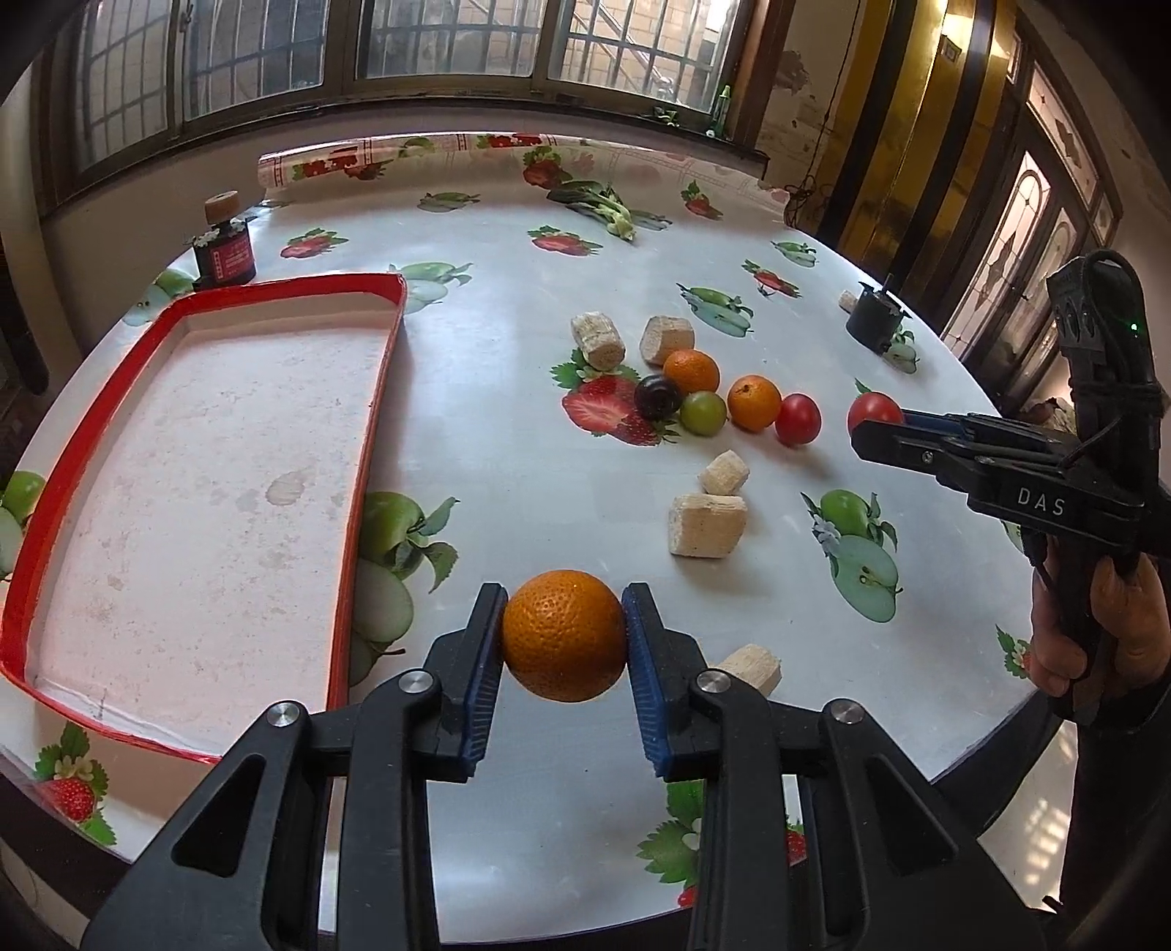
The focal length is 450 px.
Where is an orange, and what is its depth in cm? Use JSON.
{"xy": [563, 632], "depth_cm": 10.1}
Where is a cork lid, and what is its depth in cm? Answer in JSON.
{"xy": [221, 206], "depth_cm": 25.0}
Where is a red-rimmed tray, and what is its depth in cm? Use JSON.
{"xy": [181, 589], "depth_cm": 14.3}
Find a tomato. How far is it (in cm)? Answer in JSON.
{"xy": [798, 421], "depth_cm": 25.5}
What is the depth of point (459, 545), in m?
0.190
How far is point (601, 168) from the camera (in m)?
0.580
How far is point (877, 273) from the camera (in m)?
1.136
